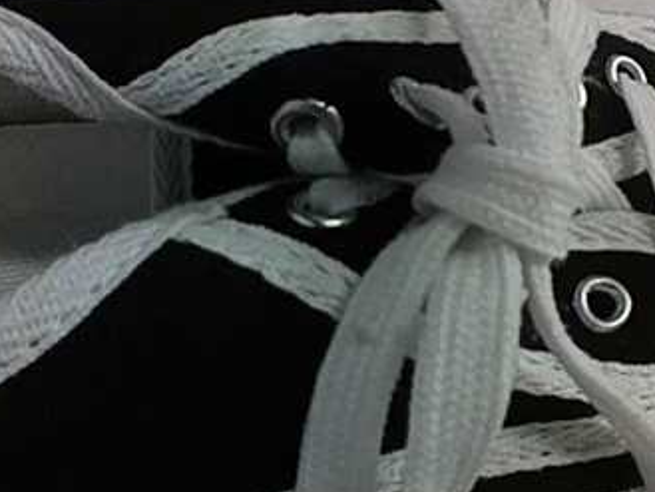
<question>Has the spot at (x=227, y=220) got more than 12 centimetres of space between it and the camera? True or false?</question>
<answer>false</answer>
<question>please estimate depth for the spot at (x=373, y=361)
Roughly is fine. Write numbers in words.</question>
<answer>seven centimetres</answer>
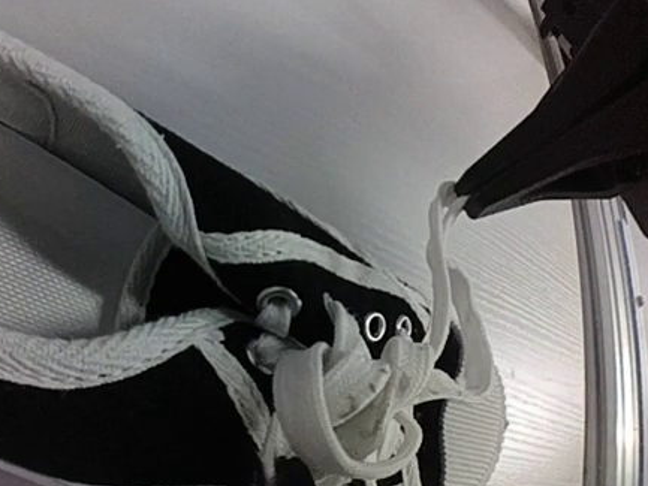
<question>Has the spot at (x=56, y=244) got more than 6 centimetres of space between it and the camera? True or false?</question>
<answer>true</answer>
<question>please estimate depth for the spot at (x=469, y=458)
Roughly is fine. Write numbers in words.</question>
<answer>seventeen centimetres</answer>
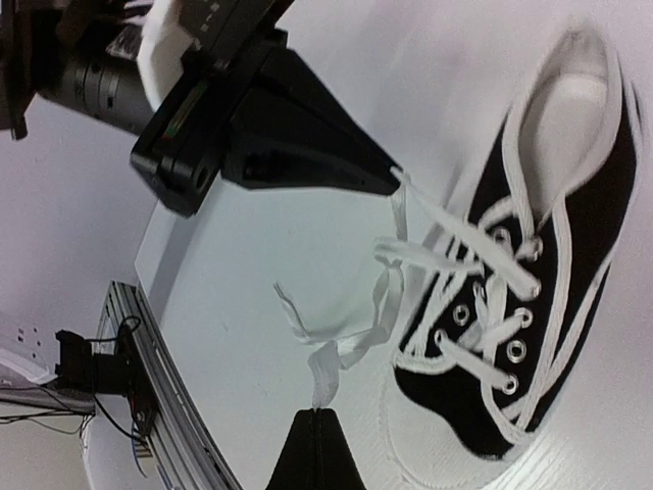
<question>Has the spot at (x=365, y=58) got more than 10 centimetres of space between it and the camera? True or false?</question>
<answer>true</answer>
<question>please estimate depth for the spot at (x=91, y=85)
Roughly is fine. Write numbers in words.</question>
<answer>thirteen centimetres</answer>
